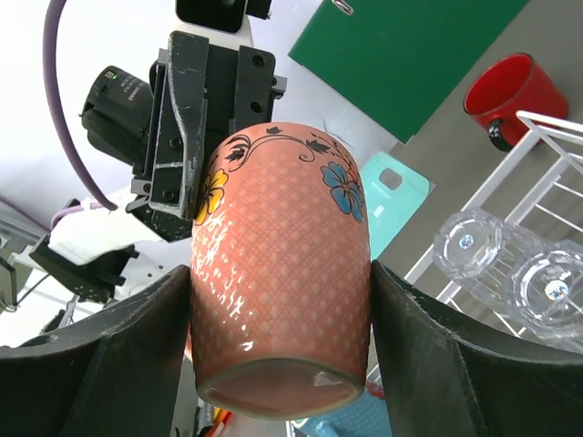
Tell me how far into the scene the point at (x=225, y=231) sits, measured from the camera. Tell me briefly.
124 mm.

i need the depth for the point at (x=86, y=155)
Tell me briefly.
Approximately 753 mm.

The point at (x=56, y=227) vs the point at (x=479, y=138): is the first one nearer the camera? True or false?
True.

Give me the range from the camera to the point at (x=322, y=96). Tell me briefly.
I'd say 741 mm.

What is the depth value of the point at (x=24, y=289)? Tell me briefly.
Approximately 824 mm.

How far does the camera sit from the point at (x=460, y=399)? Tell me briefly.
Close to 69 mm.

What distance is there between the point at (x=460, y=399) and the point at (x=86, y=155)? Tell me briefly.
approx 849 mm

